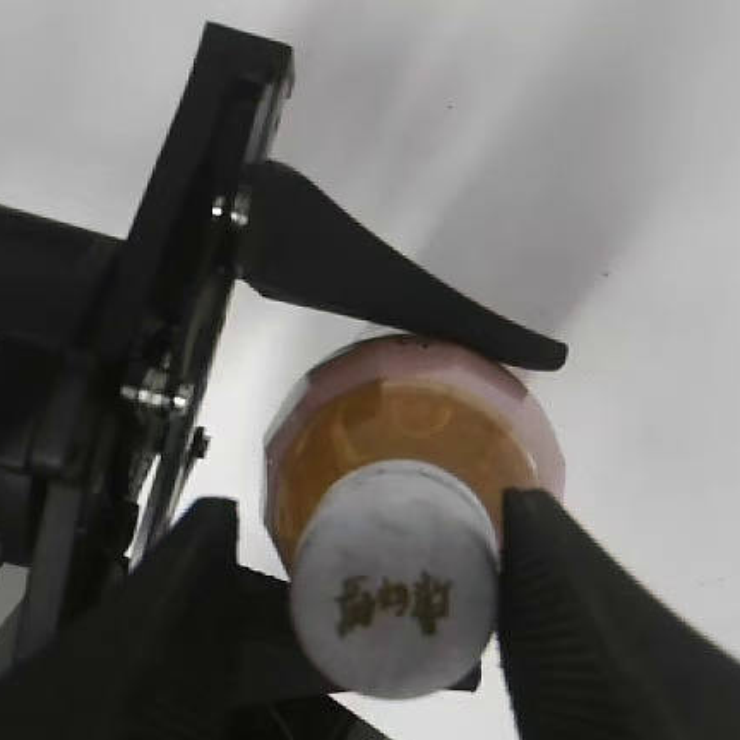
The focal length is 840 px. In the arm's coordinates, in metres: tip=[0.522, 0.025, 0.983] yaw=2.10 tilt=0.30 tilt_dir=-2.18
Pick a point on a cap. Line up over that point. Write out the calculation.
Cap: pixel (393, 596)
Spot straight below the gripper: (371, 556)
Error right in the image ≈ 0.004 m
Error up in the image ≈ -0.003 m
Image right, in the arm's axes = (cos(yaw), sin(yaw)) = (cos(2.10), sin(2.10)) = (-0.505, 0.863)
Image up, in the arm's axes = (-sin(yaw), cos(yaw)) = (-0.863, -0.505)
Move = error right * image right + error up * image up = 0.004 * (-0.505, 0.863) + (-0.003) * (-0.863, -0.505) = (0.001, 0.005) m
Target = tip + move = (0.522, 0.025) + (0.001, 0.005) = (0.523, 0.030) m
Distance to move = sqrt(0.001^2 + 0.005^2) = 0.005 m
Lined up before moving (within 0.02 m)? 0.005 < 0.02, so yes
